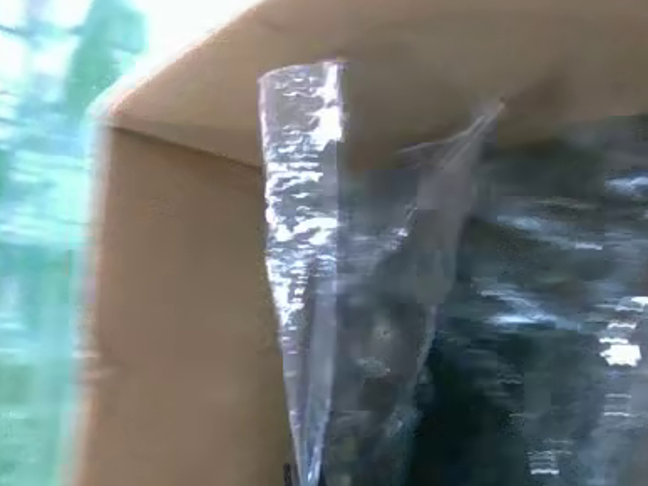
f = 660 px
distance camera the spot at pixel (387, 91)
(Unit: inches)
About 9.7 inches from the camera.

what is distance of the box wall near (168, 401) to the camera
(Unit: inches)
I'd say 11.0 inches.

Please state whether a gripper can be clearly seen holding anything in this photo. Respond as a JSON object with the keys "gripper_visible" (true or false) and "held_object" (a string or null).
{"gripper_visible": false, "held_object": null}

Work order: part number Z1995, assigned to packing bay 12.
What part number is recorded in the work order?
Z1995

How far is the spot at pixel (620, 225) from me, looking through this camera? (Unit: inches)
Roughly 10.1 inches from the viewpoint.

Report the depth value at the spot at pixel (590, 374). (Unit: inches)
Roughly 10.0 inches.

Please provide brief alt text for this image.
Clear plastic inside a brown box

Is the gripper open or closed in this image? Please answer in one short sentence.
The gripper cannot be clearly seen, so its state cannot be determined.

